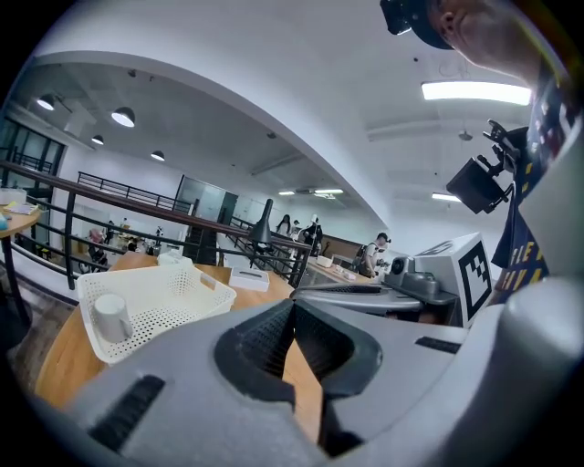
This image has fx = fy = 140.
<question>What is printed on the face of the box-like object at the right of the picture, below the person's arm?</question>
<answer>It is a black-and-white square marker pattern.</answer>
<question>What is the depth value of the basket @ x=196, y=284? Report lengths in m. No need to be exact.</question>
<answer>approximately 0.4 m</answer>
<question>Let me know the depth of the point at x=346, y=202. Report lengths in m. No need to be exact.</question>
<answer>approximately 5.2 m</answer>
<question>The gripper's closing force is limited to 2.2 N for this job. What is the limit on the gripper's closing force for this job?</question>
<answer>The closing force is limited to 2.2 N.</answer>
<question>Estimate, in the real 3D scene, the distance from the basket @ x=196, y=284 to the point at x=335, y=256. Report lengths in m. No need to be exact.</question>
<answer>approximately 5.2 m</answer>
<question>Tell me the distance between the camera and the point at x=212, y=154. Report lengths in m. No need to be exact.</question>
<answer>approximately 4.5 m</answer>
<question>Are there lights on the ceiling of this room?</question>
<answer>Yes, there are.</answer>
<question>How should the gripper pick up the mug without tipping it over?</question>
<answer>Grip it gently by its sides.</answer>
